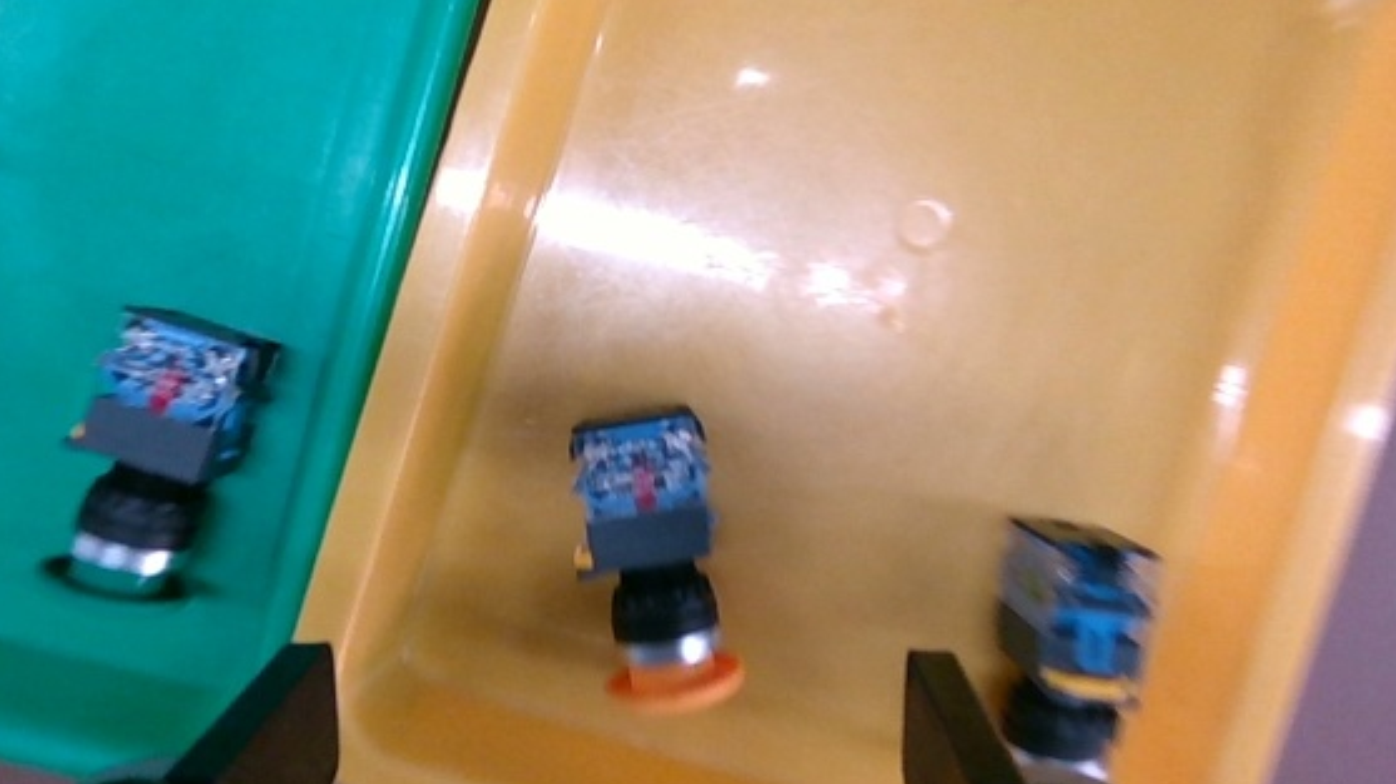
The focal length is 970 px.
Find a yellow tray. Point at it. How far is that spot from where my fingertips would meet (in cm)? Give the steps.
Where the fingertips would meet: at (629, 675), depth ≈ 16.4 cm
Yellow tray: at (973, 103), depth ≈ 28.5 cm
Forward = object depth − fingertip depth = 28.5 − 16.4 = 12.1 cm
Right of the fingertips ≈ 9.3 cm
Down from the fingertips ≈ -12.4 cm
Total distance = √(forward² + right² + down²) = √(12.1² + 9.3² + (-12.4)²) = 19.7 cm
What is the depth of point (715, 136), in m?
0.282
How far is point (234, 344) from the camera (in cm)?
25.4
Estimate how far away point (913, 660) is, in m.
0.141
